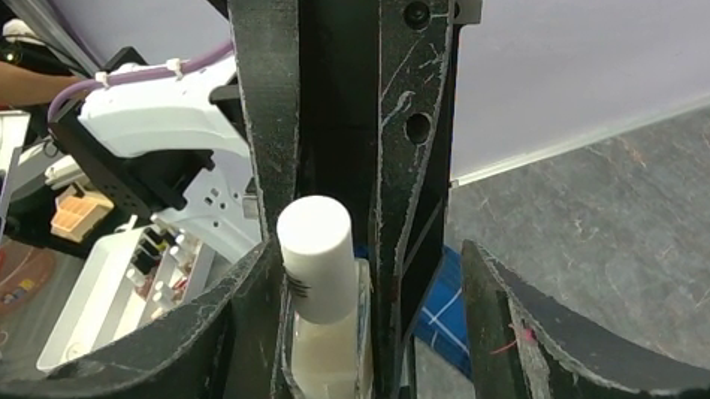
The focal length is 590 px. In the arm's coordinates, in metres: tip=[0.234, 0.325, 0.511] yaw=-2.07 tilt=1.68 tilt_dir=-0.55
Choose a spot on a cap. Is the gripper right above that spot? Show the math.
Cap: pixel (316, 248)
Where the gripper would land: (399, 296)
Error right in the picture: about -0.002 m
Error up in the picture: about -0.018 m (as if seen from straight overhead; perspective puts the point's pixel above the landing spot)
Picture right, in the arm's axes = (cos(yaw), sin(yaw)) = (cos(-2.07), sin(-2.07)) = (-0.479, -0.878)
Picture up, in the arm's axes = (-sin(yaw), cos(yaw)) = (0.878, -0.479)
Move = error right * picture right + error up * picture up = -0.002 * (-0.479, -0.878) + (-0.018) * (0.878, -0.479) = (-0.015, 0.010) m
Target = tip + move = (0.234, 0.325) + (-0.015, 0.010) = (0.219, 0.335) m
Distance to move = sqrt((-0.015)^2 + 0.010^2) = 0.018 m
Lined up (within 0.02 m)? 0.018 < 0.02, so yes
